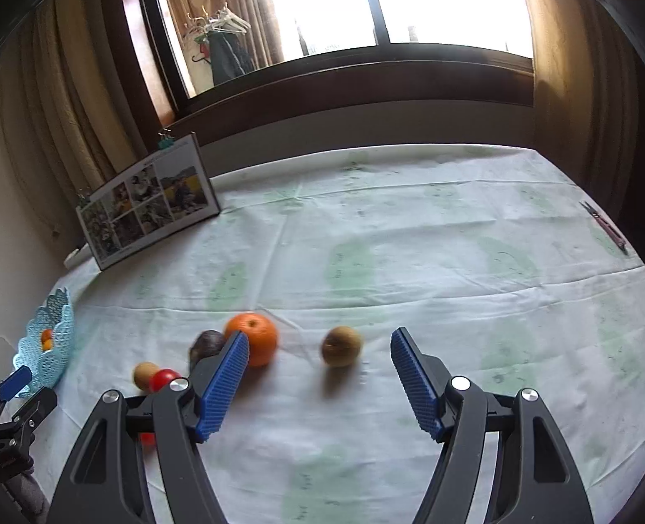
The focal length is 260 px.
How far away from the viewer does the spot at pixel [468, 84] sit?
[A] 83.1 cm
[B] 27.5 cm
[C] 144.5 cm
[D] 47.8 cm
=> D
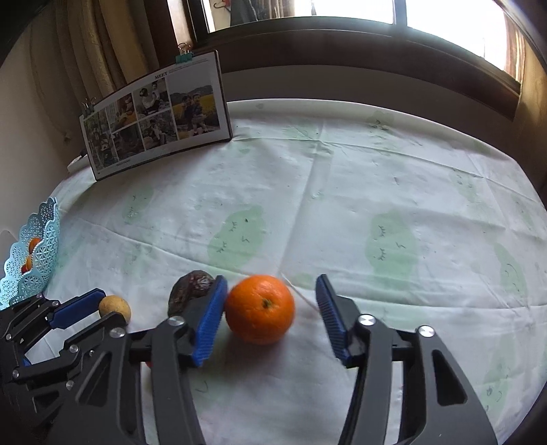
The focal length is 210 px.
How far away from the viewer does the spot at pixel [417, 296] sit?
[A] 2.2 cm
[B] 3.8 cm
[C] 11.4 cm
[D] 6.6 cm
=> C
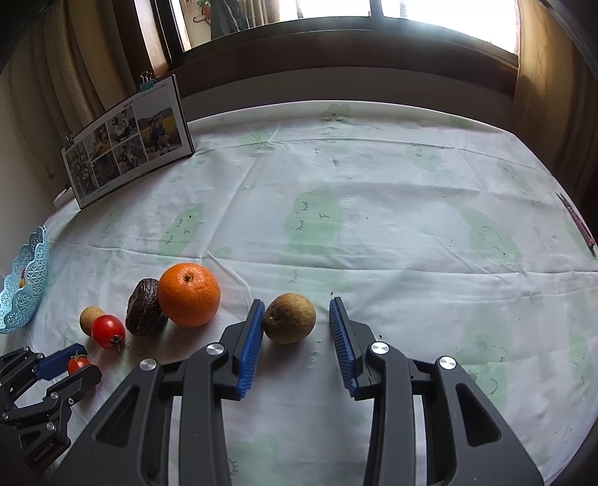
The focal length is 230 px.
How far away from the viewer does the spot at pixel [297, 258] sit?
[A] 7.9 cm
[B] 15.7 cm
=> B
